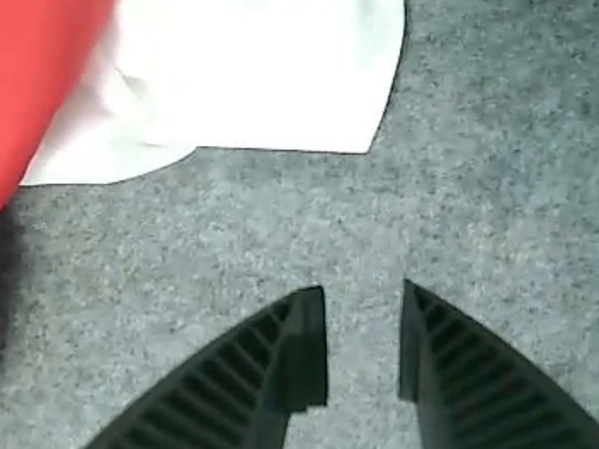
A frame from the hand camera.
The range offset of pixel x=363, y=312 beyond pixel x=560, y=441 is 15.1 centimeters.
The distance from the camera to pixel x=540, y=131 is 21.4 centimeters.
The z-distance from the camera to pixel x=586, y=289 is 22.2 centimeters.
The distance separating pixel x=560, y=441 and pixel x=586, y=289 is roughly 14.8 centimeters.
The estimated depth of pixel x=193, y=164 from the camera is 23.4 centimeters.
